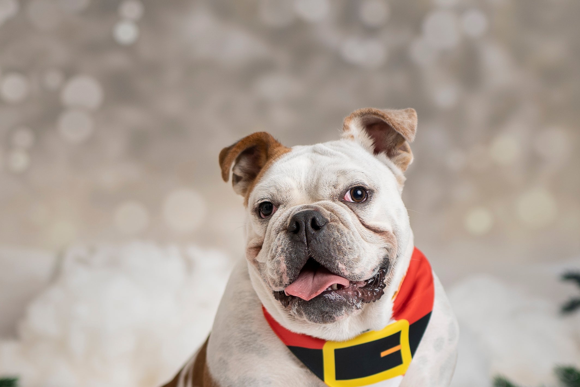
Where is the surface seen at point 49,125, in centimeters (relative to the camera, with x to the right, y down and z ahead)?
(-101, -28, 410)

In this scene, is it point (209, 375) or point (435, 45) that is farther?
point (435, 45)

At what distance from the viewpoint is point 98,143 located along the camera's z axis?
4122 mm

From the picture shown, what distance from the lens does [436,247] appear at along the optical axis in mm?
4188

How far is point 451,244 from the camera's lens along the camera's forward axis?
4.19 m

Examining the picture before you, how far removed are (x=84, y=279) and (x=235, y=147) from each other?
1866mm

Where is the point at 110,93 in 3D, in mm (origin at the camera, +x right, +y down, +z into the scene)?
(-763, -419, 4143)

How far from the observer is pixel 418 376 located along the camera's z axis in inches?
77.3

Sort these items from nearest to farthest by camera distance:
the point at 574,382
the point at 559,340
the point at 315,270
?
the point at 315,270
the point at 574,382
the point at 559,340

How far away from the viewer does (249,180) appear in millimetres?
2023

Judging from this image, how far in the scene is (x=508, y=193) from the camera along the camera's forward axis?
4.19 m

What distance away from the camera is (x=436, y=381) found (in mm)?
2012

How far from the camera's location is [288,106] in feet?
13.7

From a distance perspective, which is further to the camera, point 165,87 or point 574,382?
point 165,87

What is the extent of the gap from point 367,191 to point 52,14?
2688 millimetres

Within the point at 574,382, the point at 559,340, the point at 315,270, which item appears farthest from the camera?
the point at 559,340

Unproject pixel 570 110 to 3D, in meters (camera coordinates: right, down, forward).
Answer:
(1.20, -0.35, 4.17)

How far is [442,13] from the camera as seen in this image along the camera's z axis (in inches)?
166

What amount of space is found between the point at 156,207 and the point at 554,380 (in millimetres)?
1768

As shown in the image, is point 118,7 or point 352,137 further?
point 118,7

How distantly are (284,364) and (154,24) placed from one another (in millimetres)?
2586

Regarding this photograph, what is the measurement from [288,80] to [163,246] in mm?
902

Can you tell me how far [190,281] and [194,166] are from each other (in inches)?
24.4
